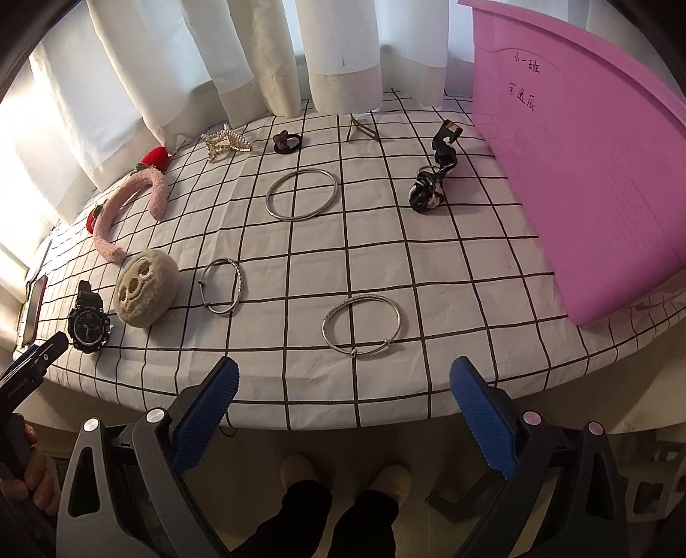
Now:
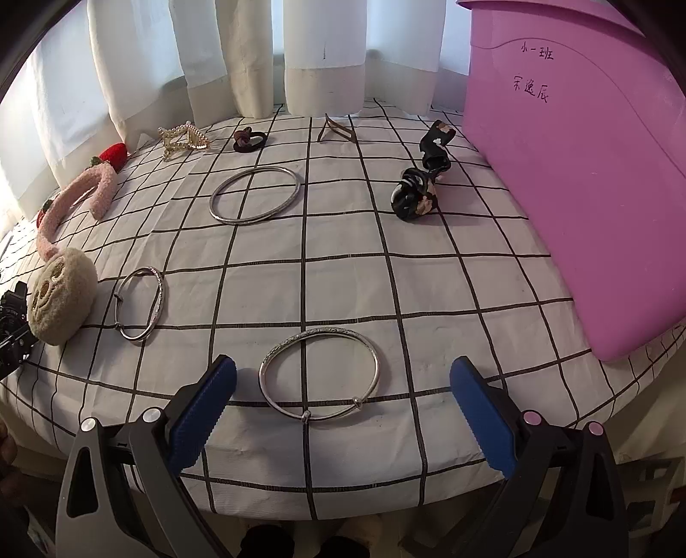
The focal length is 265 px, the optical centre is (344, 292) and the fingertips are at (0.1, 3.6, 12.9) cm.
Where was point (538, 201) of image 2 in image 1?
[528, 193]
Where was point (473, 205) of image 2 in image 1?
[476, 195]
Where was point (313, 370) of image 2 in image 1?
[358, 322]
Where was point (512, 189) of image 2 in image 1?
[511, 179]
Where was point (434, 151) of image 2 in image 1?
[443, 149]
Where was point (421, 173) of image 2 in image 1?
[430, 175]
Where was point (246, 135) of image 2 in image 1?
[284, 138]
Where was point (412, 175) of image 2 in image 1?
[424, 177]
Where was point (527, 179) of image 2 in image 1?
[520, 172]
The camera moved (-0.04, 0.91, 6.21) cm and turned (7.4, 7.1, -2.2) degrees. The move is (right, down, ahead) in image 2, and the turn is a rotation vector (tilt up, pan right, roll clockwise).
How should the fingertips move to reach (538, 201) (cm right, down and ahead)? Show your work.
In image 1: (528, 193)
Lens distortion: large, but it has little effect on this depth
With the camera's turn undone = (528, 193) rotated by (-7.4, -7.1, 2.2) degrees = (480, 242)
Shift in x = 480 - 538 = -58 px
Pixels from centre = 480 - 344 = 136 px
Depth = (focal length * move right - pixels from centre * move ahead) / shift = (265 * (-0.04) - 136 * 6.21) / (-58) = (-10.6 - 844.56) / (-58) = -855.16 / (-58) = 14.7 cm
Right of the camera ~ 14.2 cm
Down from the camera ~ -6.7 cm
From the fingertips = (right, down, depth) - fingertips = (14.2, -6.7, 14.7) - (0.1, 3.6, 12.9) = (14.1, -10.3, 1.8) cm
Between the fingers? no
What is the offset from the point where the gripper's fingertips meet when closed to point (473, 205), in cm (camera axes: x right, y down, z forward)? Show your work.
In image 1: (476, 195)
Lens distortion: too large to triangulate
Estimated depth ~ 18.0 cm
Right of the camera ~ 10.1 cm
Down from the camera ~ -6.7 cm
From the fingertips = (right, down, depth) - fingertips = (10.1, -6.7, 18.0) - (0.1, 3.6, 12.9) = (10.0, -10.3, 5.1) cm
Between the fingers? no
